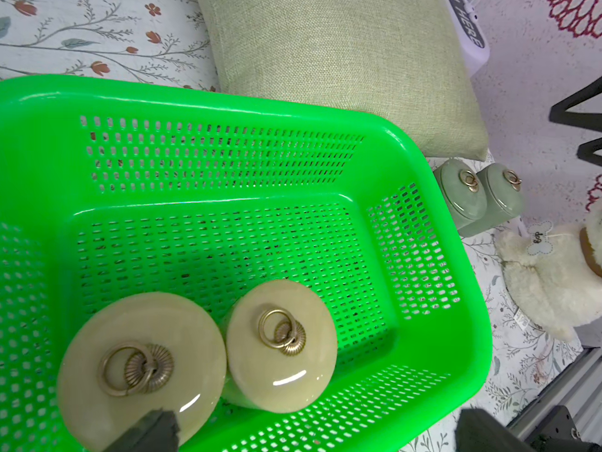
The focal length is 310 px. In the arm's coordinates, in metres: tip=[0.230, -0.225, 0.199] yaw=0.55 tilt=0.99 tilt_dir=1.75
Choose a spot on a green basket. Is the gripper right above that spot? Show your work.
Green basket: at (90, 191)
Spot straight below the gripper: (208, 410)
Error right in the picture ≈ -0.112 m
Error up in the picture ≈ 0.145 m
Picture right, in the arm's axes = (cos(yaw), sin(yaw)) = (cos(0.55), sin(0.55)) = (0.853, 0.523)
Picture up, in the arm's axes = (-sin(yaw), cos(yaw)) = (-0.523, 0.853)
Move = error right * picture right + error up * picture up = -0.112 * (0.853, 0.523) + 0.145 * (-0.523, 0.853) = (-0.171, 0.065) m
New position = tip + move = (0.230, -0.225) + (-0.171, 0.065) = (0.059, -0.160) m
Distance to move = sqrt((-0.171)^2 + 0.065^2) = 0.183 m
Lined up (within 0.02 m)? 0.183 >= 0.02, so no
